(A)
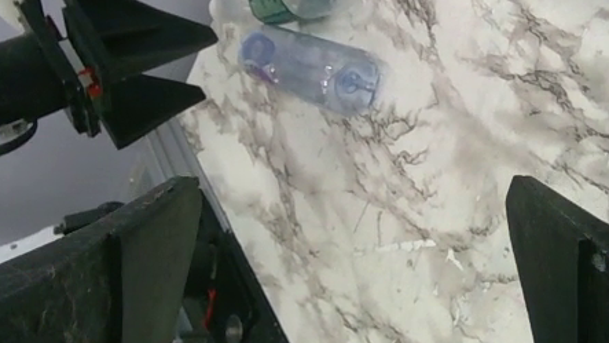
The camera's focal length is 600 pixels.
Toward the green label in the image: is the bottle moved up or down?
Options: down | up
up
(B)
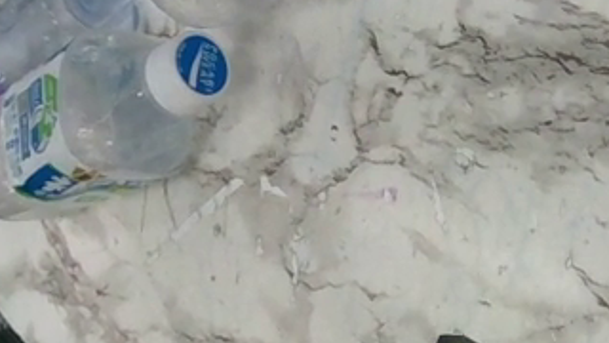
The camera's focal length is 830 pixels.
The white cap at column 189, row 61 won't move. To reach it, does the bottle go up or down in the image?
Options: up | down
up
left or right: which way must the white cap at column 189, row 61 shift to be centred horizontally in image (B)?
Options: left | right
right
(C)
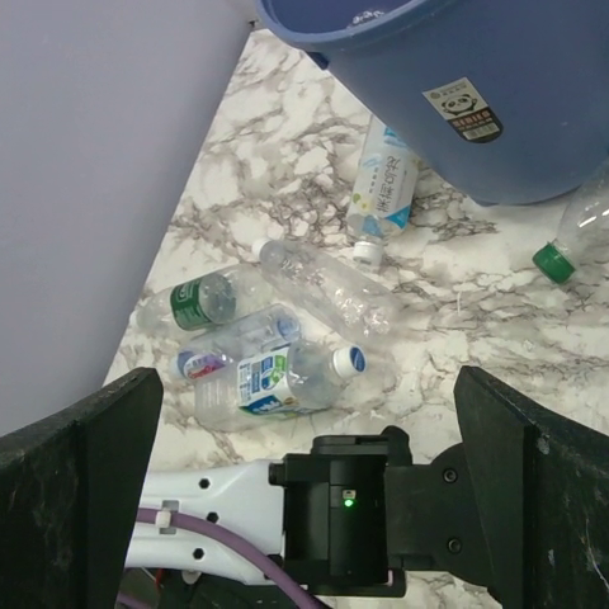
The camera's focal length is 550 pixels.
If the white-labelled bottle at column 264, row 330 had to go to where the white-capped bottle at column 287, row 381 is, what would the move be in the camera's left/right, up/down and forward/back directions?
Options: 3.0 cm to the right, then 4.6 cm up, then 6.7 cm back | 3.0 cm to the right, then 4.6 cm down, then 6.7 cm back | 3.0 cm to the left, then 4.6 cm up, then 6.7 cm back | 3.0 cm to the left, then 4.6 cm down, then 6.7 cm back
3.0 cm to the right, then 4.6 cm down, then 6.7 cm back
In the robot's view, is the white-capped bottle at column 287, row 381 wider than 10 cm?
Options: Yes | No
No
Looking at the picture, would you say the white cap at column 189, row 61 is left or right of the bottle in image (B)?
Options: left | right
right
